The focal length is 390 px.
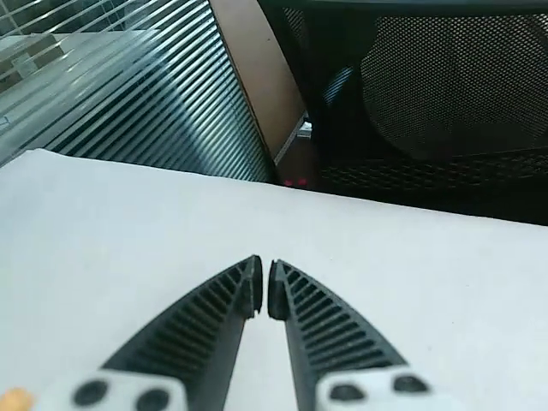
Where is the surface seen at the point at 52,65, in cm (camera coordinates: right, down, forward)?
(-42.5, -26.0, 71.5)

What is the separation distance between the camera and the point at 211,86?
1058 millimetres

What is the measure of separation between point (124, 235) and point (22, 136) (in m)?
0.404

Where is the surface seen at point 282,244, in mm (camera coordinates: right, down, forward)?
(0, 39, 389)

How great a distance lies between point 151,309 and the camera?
0.365m

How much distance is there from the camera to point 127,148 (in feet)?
2.852

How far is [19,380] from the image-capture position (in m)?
0.337

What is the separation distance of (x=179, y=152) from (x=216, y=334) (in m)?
0.957

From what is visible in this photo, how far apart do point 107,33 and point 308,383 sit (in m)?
0.889

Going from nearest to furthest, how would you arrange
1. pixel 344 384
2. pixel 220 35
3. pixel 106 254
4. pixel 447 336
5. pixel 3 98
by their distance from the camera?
pixel 344 384, pixel 447 336, pixel 106 254, pixel 3 98, pixel 220 35

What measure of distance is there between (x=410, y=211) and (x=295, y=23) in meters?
0.255

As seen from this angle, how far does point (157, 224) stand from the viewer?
1.453 feet

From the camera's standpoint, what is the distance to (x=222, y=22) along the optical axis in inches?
37.45

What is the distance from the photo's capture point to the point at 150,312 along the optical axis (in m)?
0.363

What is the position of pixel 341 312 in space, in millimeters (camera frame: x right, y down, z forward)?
(16, 29, 105)

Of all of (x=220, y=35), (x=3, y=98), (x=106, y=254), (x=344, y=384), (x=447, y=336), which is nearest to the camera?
(x=344, y=384)

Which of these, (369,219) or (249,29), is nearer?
(369,219)

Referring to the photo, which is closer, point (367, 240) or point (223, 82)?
point (367, 240)

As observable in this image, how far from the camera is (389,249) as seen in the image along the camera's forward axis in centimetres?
36.4

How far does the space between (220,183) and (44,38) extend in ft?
1.635

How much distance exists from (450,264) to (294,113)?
1048mm

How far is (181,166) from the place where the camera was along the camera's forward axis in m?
1.016

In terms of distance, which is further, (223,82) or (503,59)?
(223,82)
